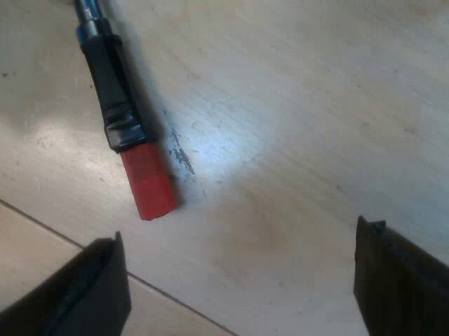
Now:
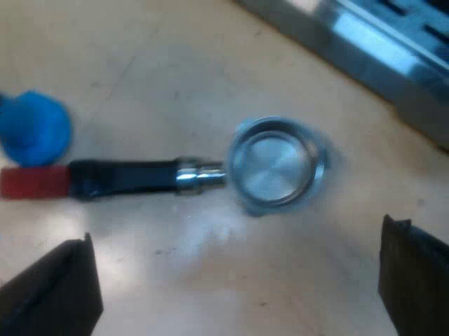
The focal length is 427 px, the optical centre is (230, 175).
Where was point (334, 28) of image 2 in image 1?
out of view
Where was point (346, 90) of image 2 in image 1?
out of view
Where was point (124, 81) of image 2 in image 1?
out of view
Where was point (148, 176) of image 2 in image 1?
out of view
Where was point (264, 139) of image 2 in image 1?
out of view
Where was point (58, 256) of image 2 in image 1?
on the gripper
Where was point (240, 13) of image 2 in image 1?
out of view
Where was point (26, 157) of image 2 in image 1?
out of view
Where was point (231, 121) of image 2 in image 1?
out of view
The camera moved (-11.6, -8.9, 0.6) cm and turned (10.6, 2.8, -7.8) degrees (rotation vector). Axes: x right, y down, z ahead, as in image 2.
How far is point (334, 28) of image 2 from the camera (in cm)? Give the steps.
In image 1: out of view, so can't triangulate
Depth: about 25.5 cm
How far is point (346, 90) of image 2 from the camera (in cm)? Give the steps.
In image 1: out of view, so can't triangulate
Depth: about 30.0 cm
